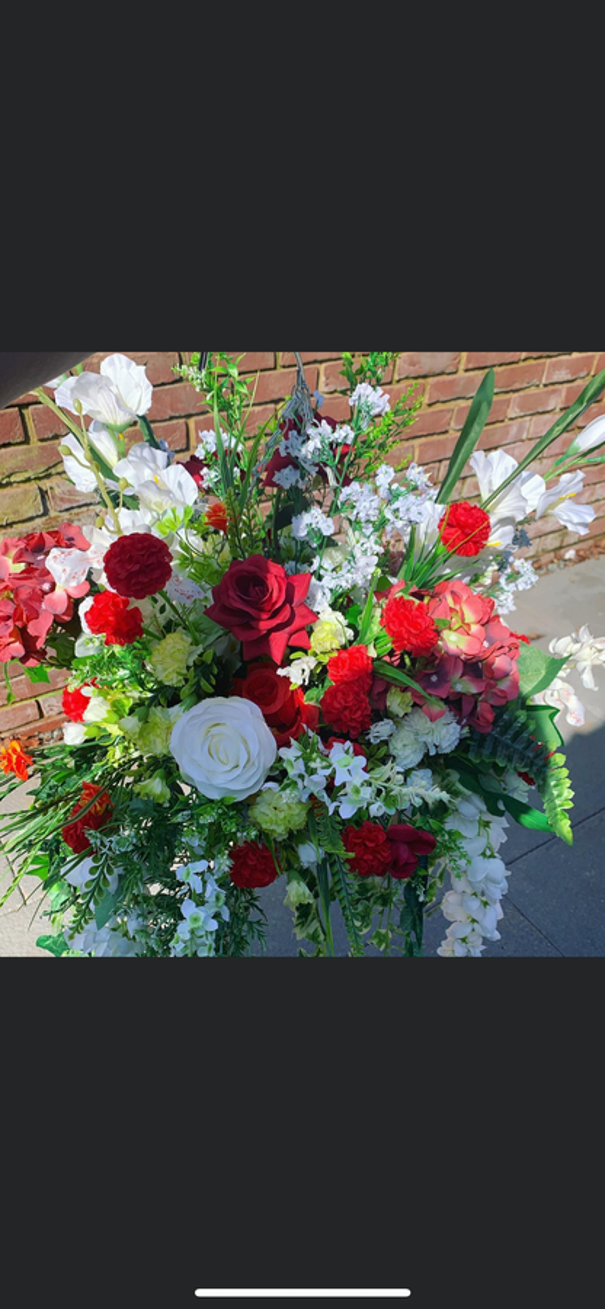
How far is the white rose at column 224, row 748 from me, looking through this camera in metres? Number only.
0.725
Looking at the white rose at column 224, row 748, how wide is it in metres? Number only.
0.088
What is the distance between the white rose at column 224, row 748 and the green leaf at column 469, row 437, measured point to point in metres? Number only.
0.410
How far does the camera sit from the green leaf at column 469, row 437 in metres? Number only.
0.868
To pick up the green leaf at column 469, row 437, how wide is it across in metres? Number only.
0.019
